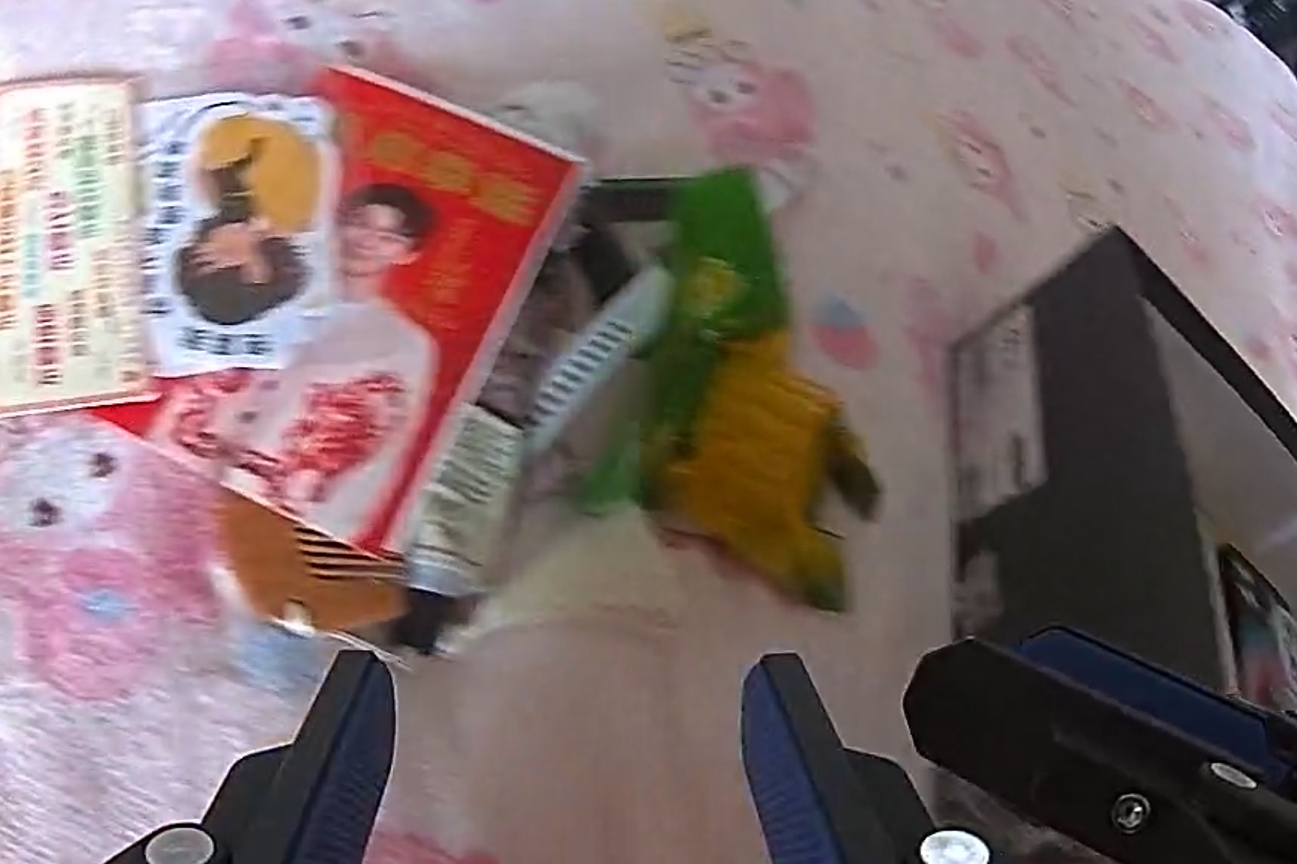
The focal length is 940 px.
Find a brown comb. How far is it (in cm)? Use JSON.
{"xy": [310, 572], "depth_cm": 22.5}
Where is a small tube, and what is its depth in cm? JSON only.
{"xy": [470, 495], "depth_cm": 25.5}
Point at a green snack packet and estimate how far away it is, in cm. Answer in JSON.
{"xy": [718, 300], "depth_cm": 28.9}
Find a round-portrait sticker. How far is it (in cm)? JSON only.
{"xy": [236, 226], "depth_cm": 24.6}
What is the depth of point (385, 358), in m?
0.25
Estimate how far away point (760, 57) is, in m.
0.42
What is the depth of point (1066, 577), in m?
0.30
